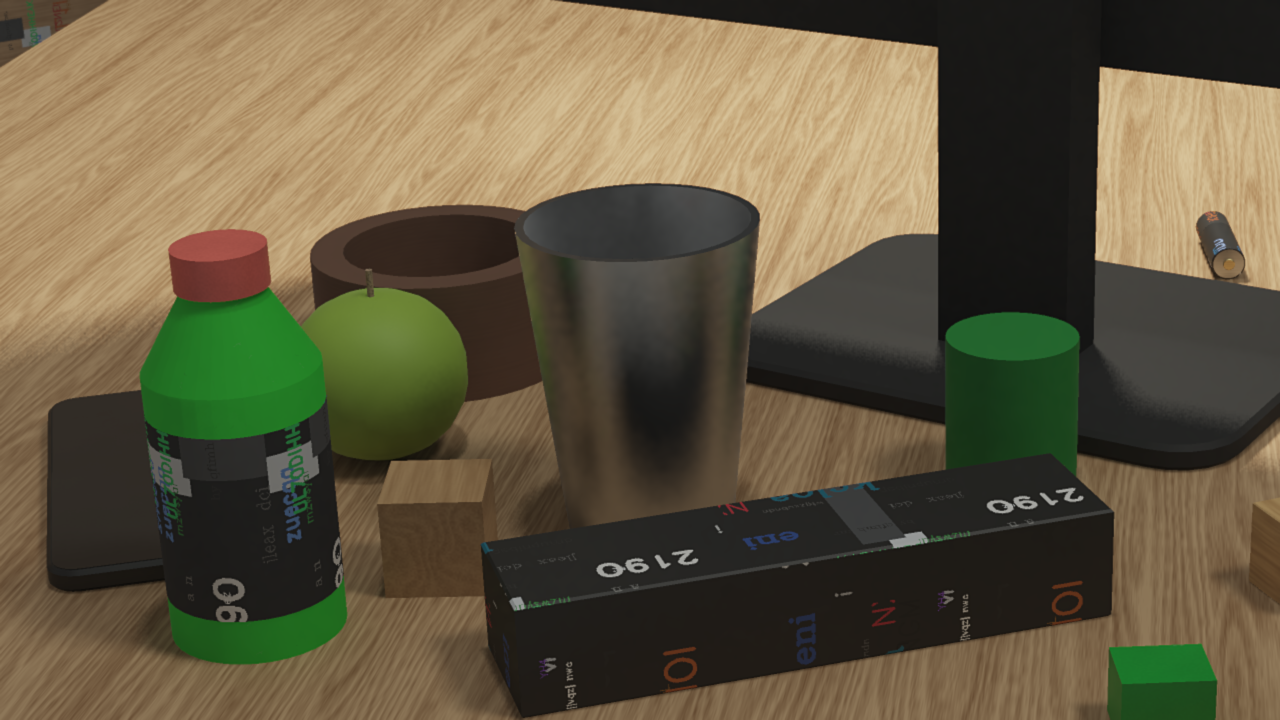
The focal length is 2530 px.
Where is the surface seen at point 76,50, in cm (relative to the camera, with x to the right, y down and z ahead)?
(-34.1, -18.7, 153.1)

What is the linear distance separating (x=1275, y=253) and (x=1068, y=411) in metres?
0.28

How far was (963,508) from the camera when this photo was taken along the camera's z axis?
0.79m

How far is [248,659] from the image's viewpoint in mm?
791

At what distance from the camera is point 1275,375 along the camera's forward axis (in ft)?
3.11

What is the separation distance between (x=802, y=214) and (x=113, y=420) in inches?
14.30

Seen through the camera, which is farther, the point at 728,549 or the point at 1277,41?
the point at 1277,41

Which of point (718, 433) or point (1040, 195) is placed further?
point (1040, 195)

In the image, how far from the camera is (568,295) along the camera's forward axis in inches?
31.91

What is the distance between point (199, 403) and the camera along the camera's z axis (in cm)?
76.0

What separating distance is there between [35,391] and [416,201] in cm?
26.4

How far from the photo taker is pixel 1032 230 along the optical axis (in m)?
0.95

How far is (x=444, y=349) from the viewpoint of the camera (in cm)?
91.5

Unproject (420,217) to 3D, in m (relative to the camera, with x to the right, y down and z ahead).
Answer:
(-0.091, -0.059, 1.047)

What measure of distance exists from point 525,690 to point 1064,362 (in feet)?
0.76

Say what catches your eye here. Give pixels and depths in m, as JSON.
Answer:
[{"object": "box", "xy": [794, 582], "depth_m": 0.761}, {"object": "battery", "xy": [1220, 245], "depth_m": 1.073}]

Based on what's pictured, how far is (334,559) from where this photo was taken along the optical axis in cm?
80.1
